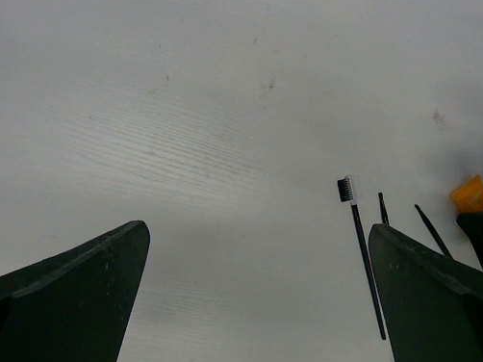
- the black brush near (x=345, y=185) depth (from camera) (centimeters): 38
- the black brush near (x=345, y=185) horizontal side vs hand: right
